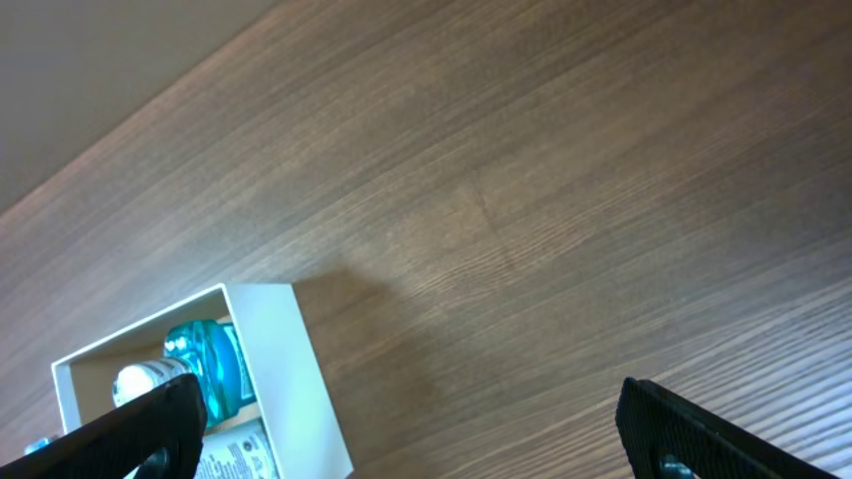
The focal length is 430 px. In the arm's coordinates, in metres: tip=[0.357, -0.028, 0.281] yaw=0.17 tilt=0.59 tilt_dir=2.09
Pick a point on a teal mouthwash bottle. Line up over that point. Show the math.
Teal mouthwash bottle: pixel (203, 351)
Spot straight below the gripper: (498, 319)
Offset right in the image ≈ -0.197 m
Offset up in the image ≈ -0.021 m
Image right, in the arm's axes = (cos(yaw), sin(yaw)) = (cos(0.17), sin(0.17)) = (0.986, 0.169)
Image up, in the arm's axes = (-sin(yaw), cos(yaw)) = (-0.169, 0.986)
Move = offset right × image right + offset up × image up = -0.197 × (0.986, 0.169) + (-0.021) × (-0.169, 0.986) = (-0.191, -0.054) m
Goal = tip + move = (0.357, -0.028) + (-0.191, -0.054) = (0.166, -0.082) m
Length of the move = √((-0.191)² + (-0.054)²) = 0.198 m
Lined up before the move (within 0.02 m)? 0.198 ≥ 0.02, so no
